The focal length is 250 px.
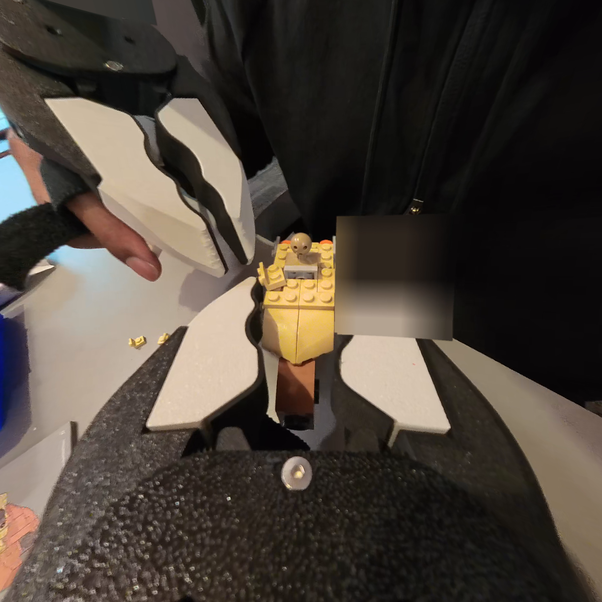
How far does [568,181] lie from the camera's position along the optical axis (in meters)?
0.12

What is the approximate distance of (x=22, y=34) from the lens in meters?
0.10

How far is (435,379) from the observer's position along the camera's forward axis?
73 mm

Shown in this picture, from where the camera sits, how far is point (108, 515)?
43 mm

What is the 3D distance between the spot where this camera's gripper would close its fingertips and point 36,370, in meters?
0.29

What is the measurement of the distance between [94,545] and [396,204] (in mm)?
223

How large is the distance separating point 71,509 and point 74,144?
119 mm

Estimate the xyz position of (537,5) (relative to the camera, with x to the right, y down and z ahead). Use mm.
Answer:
(95, -119, 102)

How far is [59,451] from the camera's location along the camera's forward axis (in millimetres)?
182

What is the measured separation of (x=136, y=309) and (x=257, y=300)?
21.3 cm

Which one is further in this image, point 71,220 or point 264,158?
point 264,158

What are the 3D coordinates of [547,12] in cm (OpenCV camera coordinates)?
(9.9, -11.6, 10.1)

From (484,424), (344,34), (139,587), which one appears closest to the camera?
(139,587)

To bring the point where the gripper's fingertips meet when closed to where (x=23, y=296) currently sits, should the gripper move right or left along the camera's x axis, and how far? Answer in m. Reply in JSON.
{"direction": "left", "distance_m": 0.369}

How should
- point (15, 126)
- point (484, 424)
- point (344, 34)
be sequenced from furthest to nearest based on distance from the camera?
1. point (344, 34)
2. point (15, 126)
3. point (484, 424)

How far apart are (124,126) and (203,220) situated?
0.05 metres

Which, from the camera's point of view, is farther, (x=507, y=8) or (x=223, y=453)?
(x=507, y=8)

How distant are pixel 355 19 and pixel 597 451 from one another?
0.28 meters

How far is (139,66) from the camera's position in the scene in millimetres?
120

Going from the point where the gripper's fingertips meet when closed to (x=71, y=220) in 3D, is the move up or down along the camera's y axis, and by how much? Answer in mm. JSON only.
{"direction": "up", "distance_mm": 28}

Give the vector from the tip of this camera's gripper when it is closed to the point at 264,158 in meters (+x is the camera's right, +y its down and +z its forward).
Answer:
(-0.045, -0.170, 0.178)

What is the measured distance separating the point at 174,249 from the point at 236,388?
70 millimetres

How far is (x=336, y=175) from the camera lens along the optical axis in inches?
9.33

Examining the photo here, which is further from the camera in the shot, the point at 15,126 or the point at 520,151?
the point at 520,151

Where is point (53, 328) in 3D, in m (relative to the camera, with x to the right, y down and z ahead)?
(-0.275, 0.030, 0.280)

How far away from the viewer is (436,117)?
144 millimetres

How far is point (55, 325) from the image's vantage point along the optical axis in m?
0.28
